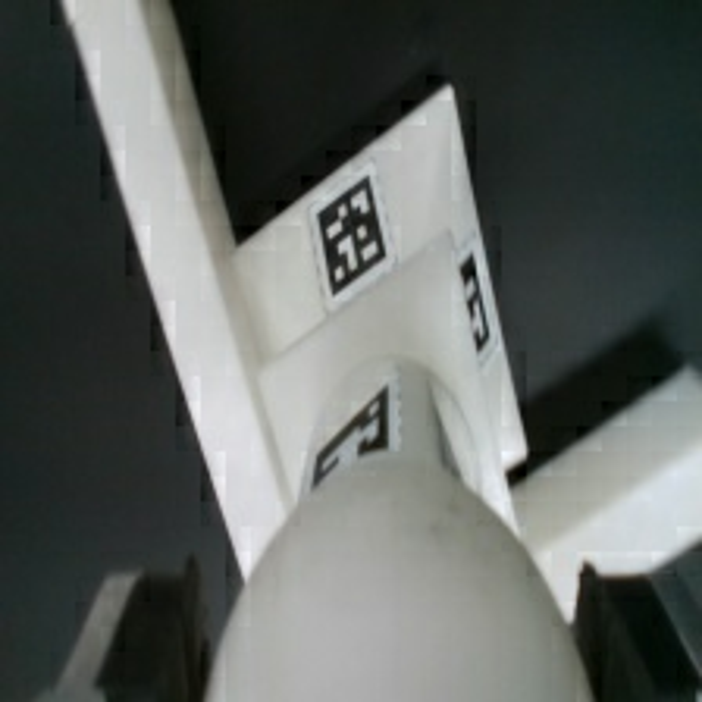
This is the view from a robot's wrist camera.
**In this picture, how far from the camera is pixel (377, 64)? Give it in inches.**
7.0 in

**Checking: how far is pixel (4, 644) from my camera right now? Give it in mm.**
219 mm

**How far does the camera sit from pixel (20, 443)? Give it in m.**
0.204 m

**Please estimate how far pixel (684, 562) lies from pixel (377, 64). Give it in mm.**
175 mm

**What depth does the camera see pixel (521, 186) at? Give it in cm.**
18.6 cm

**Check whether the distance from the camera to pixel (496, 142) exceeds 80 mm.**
yes

